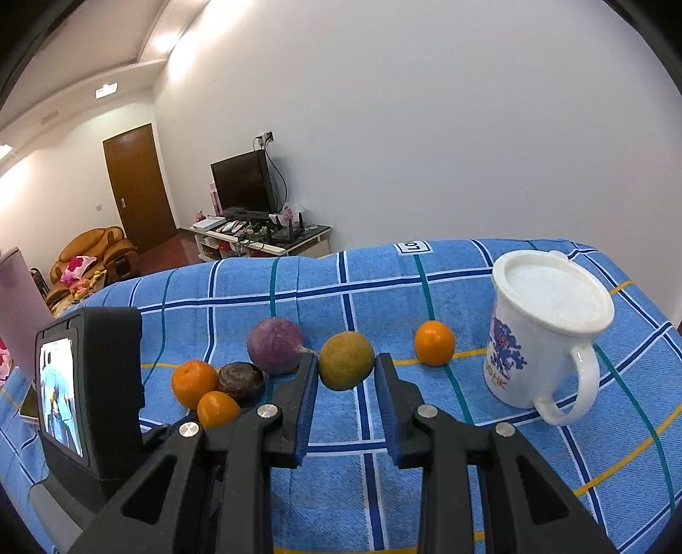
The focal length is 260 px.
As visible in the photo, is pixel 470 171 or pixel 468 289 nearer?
pixel 468 289

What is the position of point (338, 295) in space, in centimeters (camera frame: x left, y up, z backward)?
(0.5, -0.2, -25.5)

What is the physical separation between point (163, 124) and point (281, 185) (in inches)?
114.29

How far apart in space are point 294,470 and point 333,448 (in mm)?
32

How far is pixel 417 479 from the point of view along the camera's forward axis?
13.4 cm

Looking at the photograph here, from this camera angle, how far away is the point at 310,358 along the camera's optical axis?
11.4 centimetres

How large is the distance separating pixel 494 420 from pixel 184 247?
385.3 centimetres

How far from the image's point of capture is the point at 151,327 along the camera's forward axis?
0.273 meters

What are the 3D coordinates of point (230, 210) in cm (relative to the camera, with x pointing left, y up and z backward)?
(94.6, 69.2, -196.6)

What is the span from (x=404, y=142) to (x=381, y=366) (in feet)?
3.863

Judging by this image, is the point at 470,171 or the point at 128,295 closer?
the point at 128,295

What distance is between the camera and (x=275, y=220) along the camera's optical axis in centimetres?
154.9

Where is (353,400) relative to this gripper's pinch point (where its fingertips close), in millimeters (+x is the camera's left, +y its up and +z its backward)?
(-6, -49, -69)

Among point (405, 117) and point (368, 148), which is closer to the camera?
point (405, 117)

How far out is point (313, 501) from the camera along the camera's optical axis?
129mm

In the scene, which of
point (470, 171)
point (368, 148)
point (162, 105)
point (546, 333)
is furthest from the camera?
point (162, 105)

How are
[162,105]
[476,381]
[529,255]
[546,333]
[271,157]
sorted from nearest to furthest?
[546,333] → [529,255] → [476,381] → [271,157] → [162,105]

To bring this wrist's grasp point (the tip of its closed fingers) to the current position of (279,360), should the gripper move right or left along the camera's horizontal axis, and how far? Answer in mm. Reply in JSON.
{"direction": "left", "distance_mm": 54}

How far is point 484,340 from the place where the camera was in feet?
0.744

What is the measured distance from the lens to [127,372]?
6.6cm

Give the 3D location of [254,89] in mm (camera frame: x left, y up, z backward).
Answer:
(625, 1420, -1328)

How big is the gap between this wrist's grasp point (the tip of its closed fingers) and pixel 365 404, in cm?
8.4

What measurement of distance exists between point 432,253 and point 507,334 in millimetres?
137

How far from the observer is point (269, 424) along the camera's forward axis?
0.231ft

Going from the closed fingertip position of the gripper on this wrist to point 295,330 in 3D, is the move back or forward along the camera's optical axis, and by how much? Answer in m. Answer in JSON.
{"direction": "forward", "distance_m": 0.093}

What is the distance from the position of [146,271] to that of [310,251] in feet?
8.509

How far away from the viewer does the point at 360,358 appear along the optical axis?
11.6cm
